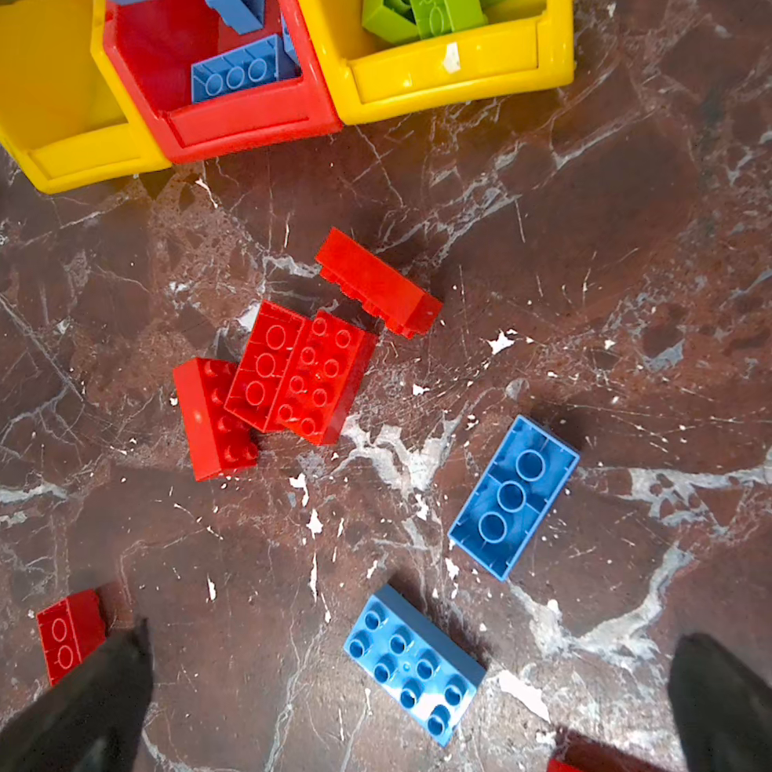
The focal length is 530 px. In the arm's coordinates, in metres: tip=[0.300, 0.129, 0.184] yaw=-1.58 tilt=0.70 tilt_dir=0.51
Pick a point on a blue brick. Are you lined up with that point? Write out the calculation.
Blue brick: at (518, 489)
Where the gripper would land if it went straight down: (539, 521)
Gap right in the image: about -0.010 m
Gap up in the image: about 0.012 m
Image right, in the arm's axes = (cos(yaw), sin(yaw)) = (cos(-1.58), sin(-1.58)) = (-0.009, -1.000)
Image up, in the arm's axes = (-sin(yaw), cos(yaw)) = (1.000, -0.009)
Move = gap right * image right + gap up * image up = -0.010 * (-0.009, -1.000) + 0.012 * (1.000, -0.009) = (0.012, 0.010) m
New position = tip + move = (0.300, 0.129) + (0.012, 0.010) = (0.312, 0.139) m
Length of the move = sqrt(0.012^2 + 0.010^2) = 0.016 m
Lined up (within 0.02 m)? 0.016 < 0.02, so yes
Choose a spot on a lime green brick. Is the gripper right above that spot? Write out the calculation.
Lime green brick: at (383, 21)
Where the gripper would land if it went straight down: (539, 521)
Gap right in the image: about -0.072 m
Gap up in the image: about 0.237 m
Image right, in the arm's axes = (cos(yaw), sin(yaw)) = (cos(-1.58), sin(-1.58)) = (-0.009, -1.000)
Image up, in the arm's axes = (-sin(yaw), cos(yaw)) = (1.000, -0.009)
Move = gap right * image right + gap up * image up = -0.072 * (-0.009, -1.000) + 0.237 * (1.000, -0.009) = (0.238, 0.070) m
New position = tip + move = (0.300, 0.129) + (0.238, 0.070) = (0.538, 0.199) m
Length of the move = sqrt(0.238^2 + 0.070^2) = 0.248 m
Lined up (within 0.02 m)? 0.248 >= 0.02, so no
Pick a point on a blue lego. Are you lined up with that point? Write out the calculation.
Blue lego: at (398, 646)
Where the gripper would land if it went straight down: (539, 521)
Gap right in the image: about -0.069 m
Gap up in the image: about -0.060 m
Image right, in the arm's axes = (cos(yaw), sin(yaw)) = (cos(-1.58), sin(-1.58)) = (-0.009, -1.000)
Image up, in the arm's axes = (-sin(yaw), cos(yaw)) = (1.000, -0.009)
Move = gap right * image right + gap up * image up = -0.069 * (-0.009, -1.000) + (-0.060) * (1.000, -0.009) = (-0.059, 0.070) m
New position = tip + move = (0.300, 0.129) + (-0.059, 0.070) = (0.241, 0.199) m
Length of the move = sqrt((-0.059)^2 + 0.070^2) = 0.092 m
Lined up (within 0.02 m)? 0.092 >= 0.02, so no
